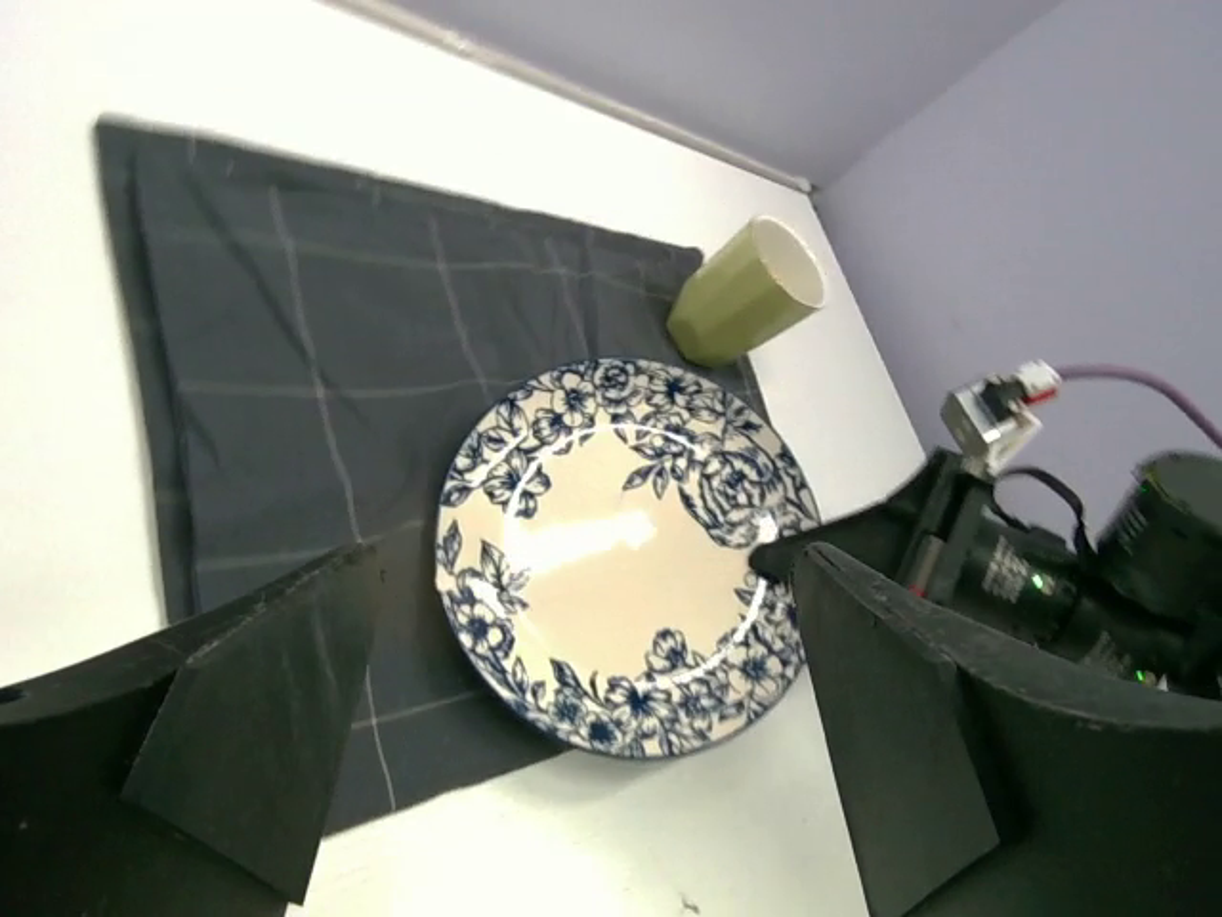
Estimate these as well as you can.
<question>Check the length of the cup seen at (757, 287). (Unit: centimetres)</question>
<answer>It comes to about 12.3 centimetres.</answer>
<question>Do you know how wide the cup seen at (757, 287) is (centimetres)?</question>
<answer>Best guess: 7.7 centimetres.</answer>
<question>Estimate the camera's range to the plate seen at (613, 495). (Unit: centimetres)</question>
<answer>Maybe 45.0 centimetres.</answer>
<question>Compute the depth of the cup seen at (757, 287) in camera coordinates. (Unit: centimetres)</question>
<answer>Roughly 53.7 centimetres from the viewpoint.</answer>
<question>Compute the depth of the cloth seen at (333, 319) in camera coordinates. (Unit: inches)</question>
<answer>Its depth is about 16.0 inches.</answer>
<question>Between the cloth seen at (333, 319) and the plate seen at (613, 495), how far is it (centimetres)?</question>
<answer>About 18.7 centimetres, straight-line.</answer>
